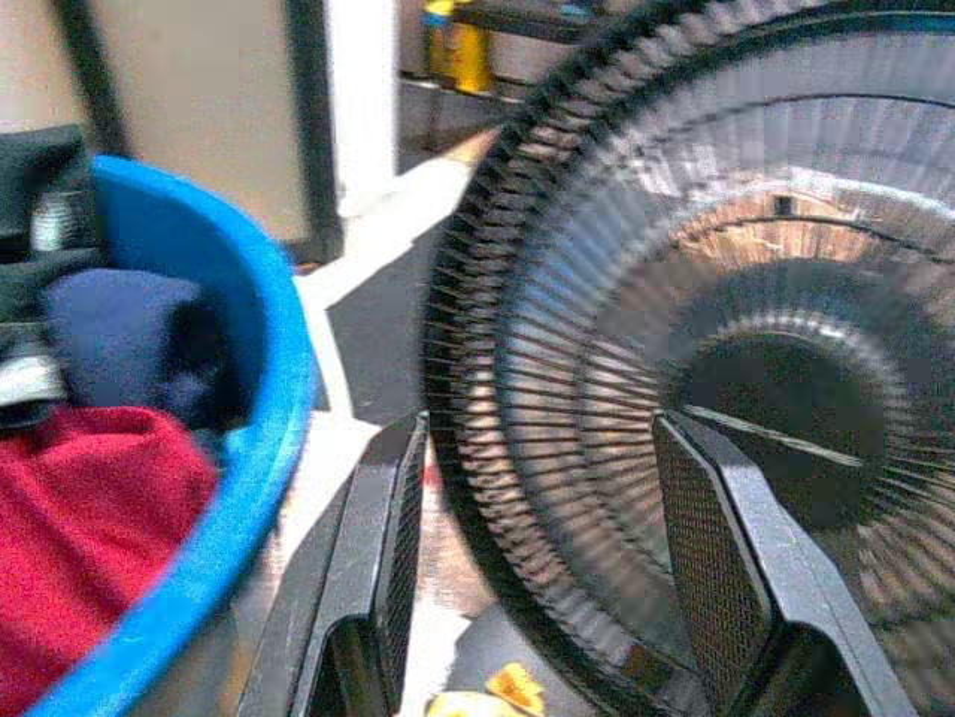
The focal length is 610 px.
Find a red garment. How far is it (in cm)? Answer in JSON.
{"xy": [105, 486], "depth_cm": 18.6}
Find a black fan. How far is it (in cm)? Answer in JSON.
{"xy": [705, 230], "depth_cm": 24.5}
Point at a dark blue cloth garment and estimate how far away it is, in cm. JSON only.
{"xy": [138, 339], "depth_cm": 21.8}
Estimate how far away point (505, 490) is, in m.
0.311
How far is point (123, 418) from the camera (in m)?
0.203
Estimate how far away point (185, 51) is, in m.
0.911
